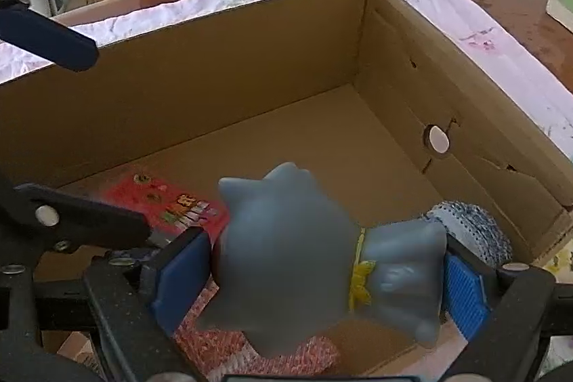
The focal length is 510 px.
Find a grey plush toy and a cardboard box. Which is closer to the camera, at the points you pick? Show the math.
Grey plush toy: at (294, 265), depth ≈ 13.5 cm
Cardboard box: at (336, 78), depth ≈ 39.9 cm
Comparison: 13.5 < 39.9
Answer: grey plush toy
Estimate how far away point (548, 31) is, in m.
0.511
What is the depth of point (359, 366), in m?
0.265
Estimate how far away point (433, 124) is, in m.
0.344
